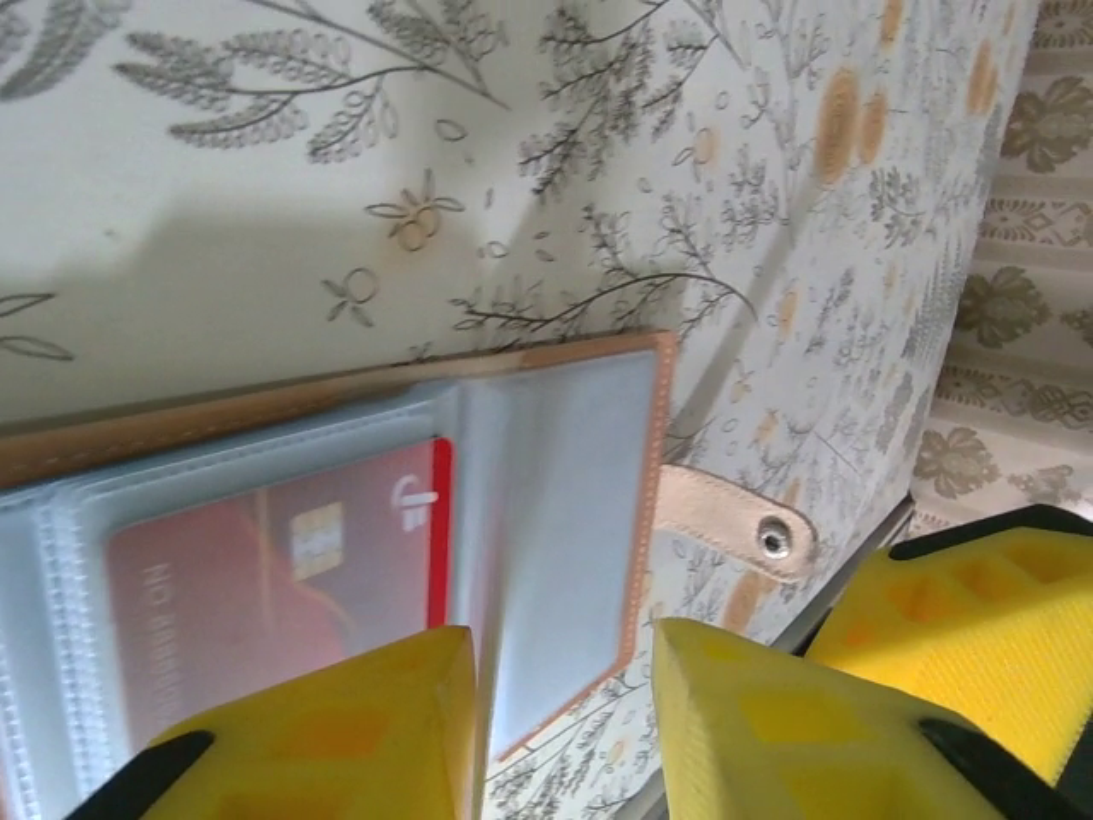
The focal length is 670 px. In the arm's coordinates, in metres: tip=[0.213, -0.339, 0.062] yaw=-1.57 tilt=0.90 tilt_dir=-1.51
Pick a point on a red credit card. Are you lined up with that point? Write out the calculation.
Red credit card: at (241, 593)
Going straight down, the gripper lands at: (401, 562)
Offset right in the picture ≈ -0.026 m
Offset up in the picture ≈ 0.009 m, after correcting for the viewing angle (in raw pixels, the point is below the landing spot)
Picture right, in the arm's axes = (cos(yaw), sin(yaw)) = (cos(-1.57), sin(-1.57)) = (0.001, -1.000)
Picture up, in the arm's axes = (-sin(yaw), cos(yaw)) = (1.000, 0.001)
Move = offset right × picture right + offset up × picture up = -0.026 × (0.001, -1.000) + 0.009 × (1.000, 0.001) = (0.009, 0.026) m
Target = tip + move = (0.213, -0.339) + (0.009, 0.026) = (0.222, -0.313) m
Distance to move = √(0.009² + 0.026²) = 0.028 m
Lined up (within 0.02 m)? 0.028 ≥ 0.02, so no
